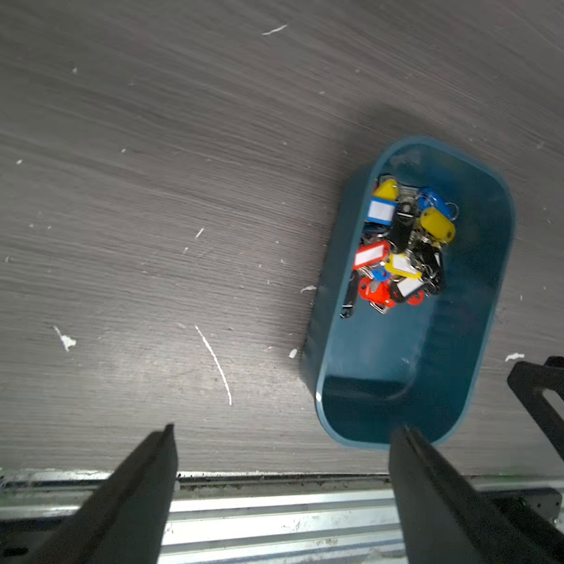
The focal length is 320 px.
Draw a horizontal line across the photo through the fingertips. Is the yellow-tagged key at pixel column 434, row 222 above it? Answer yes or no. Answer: yes
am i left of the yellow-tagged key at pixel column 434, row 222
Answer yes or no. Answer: yes
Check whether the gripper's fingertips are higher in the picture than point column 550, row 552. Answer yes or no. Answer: yes
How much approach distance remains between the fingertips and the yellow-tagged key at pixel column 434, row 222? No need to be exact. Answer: around 25 centimeters
